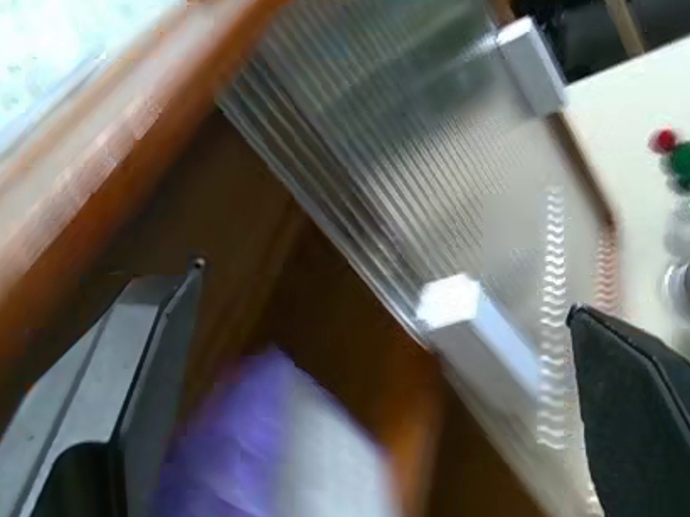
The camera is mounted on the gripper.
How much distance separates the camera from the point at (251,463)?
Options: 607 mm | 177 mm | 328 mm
177 mm
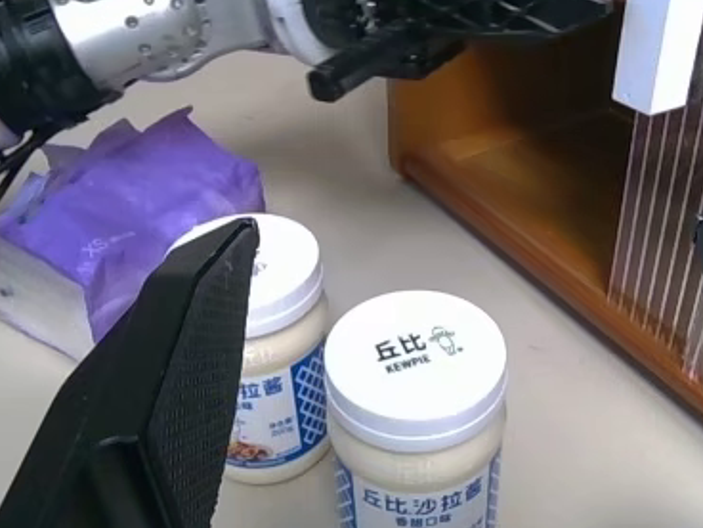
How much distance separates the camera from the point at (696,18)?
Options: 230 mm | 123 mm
230 mm
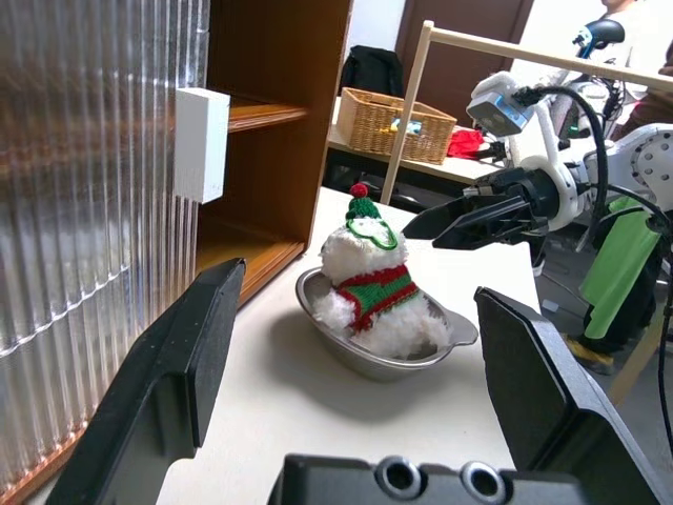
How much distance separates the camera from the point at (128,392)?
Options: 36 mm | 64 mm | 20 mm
64 mm
